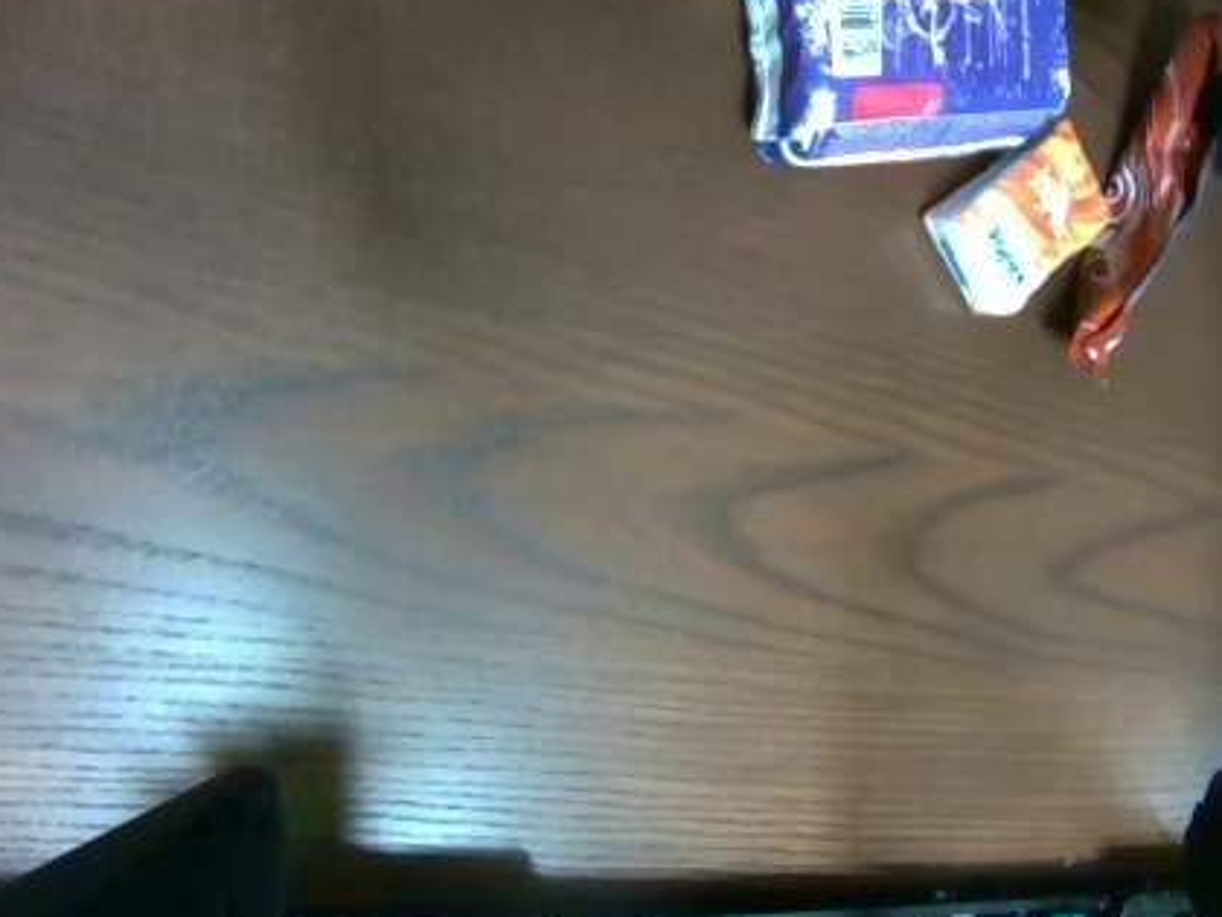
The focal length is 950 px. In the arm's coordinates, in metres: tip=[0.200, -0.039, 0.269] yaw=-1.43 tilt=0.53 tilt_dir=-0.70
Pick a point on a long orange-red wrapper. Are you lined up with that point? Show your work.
Long orange-red wrapper: pixel (1150, 190)
Where the gripper would land: (426, 496)
Error right in the image ≈ 0.314 m
Error up in the image ≈ 0.132 m
Image right, in the arm's axes = (cos(yaw), sin(yaw)) = (cos(-1.43), sin(-1.43)) = (0.140, -0.990)
Image up, in the arm's axes = (-sin(yaw), cos(yaw)) = (0.990, 0.140)
Move = error right * image right + error up * image up = 0.314 * (0.140, -0.990) + 0.132 * (0.990, 0.140) = (0.175, -0.292) m
Target = tip + move = (0.200, -0.039) + (0.175, -0.292) = (0.375, -0.331) m
Length of the move = sqrt(0.175^2 + (-0.292)^2) = 0.340 m
Lined up (within 0.02 m)? 0.340 >= 0.02, so no
